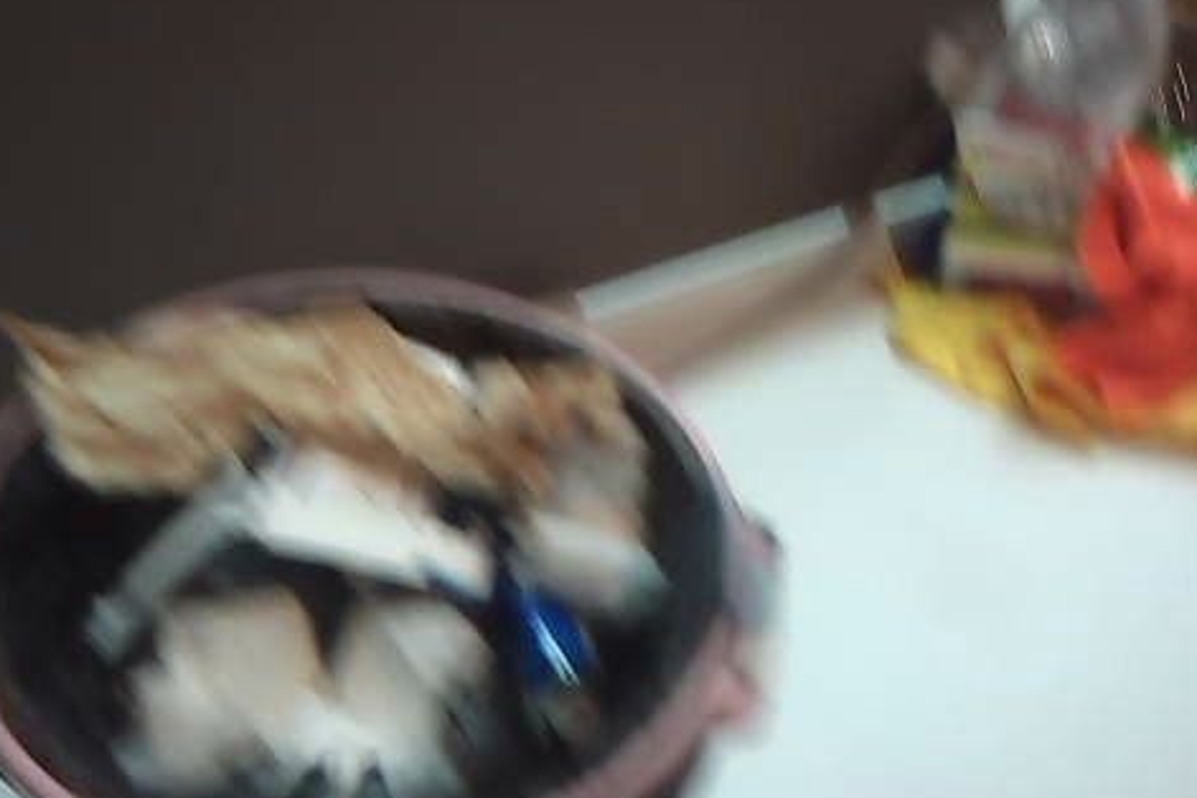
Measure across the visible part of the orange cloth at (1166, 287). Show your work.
Actual size ≈ 15.8 cm
Endpoints: (1138, 406), (1189, 191)
Size in the image = √((1189 − 1138)² + (406 − 191)²) = 221 px
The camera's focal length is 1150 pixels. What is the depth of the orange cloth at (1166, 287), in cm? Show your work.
Depth = focal length × actual size ÷ size in the image = 1150 × 15.8 ÷ 221 = 82.2 cm
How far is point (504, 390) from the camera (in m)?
0.405
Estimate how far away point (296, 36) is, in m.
0.640
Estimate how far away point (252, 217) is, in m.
0.690
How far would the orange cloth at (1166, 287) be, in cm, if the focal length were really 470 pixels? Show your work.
Depth = focal length × actual size ÷ size in the image = 470 × 15.8 ÷ 221 = 33.6 cm
